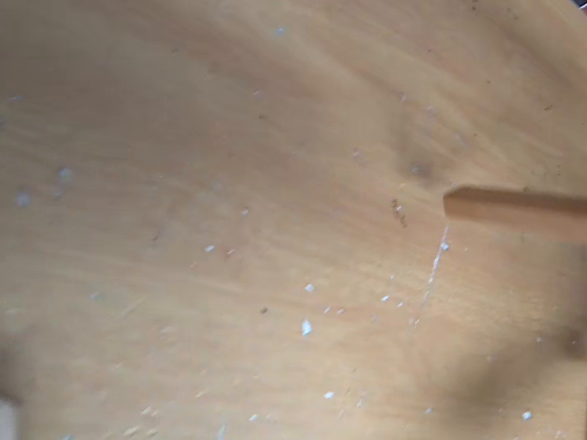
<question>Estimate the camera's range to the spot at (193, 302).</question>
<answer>Estimated at 22.8 cm.</answer>
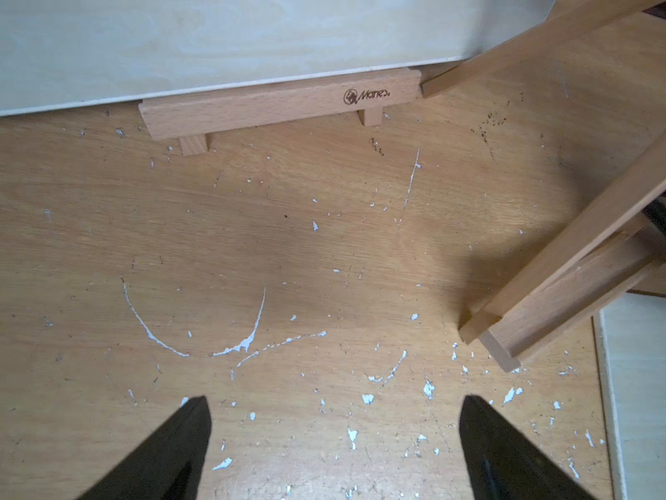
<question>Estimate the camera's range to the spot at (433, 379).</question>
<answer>Estimated at 22.3 cm.</answer>
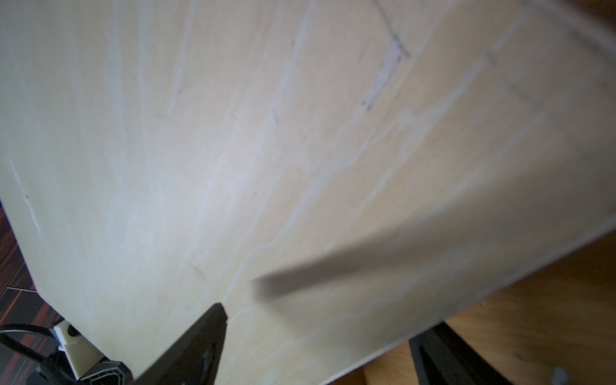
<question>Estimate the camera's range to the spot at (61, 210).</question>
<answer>Estimated at 15.0 cm.</answer>
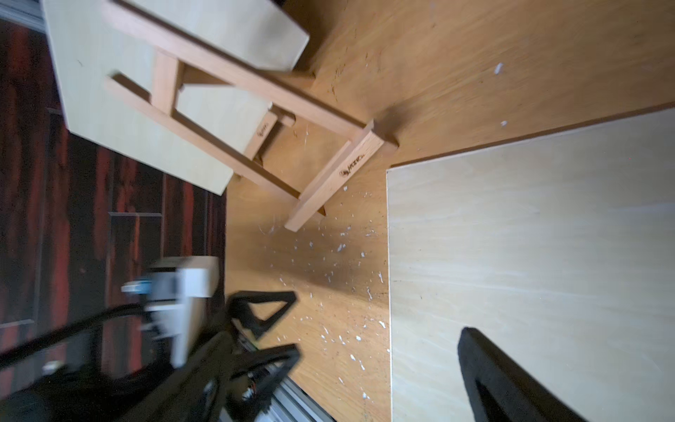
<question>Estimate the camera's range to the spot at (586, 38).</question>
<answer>Estimated at 16.4 cm.</answer>
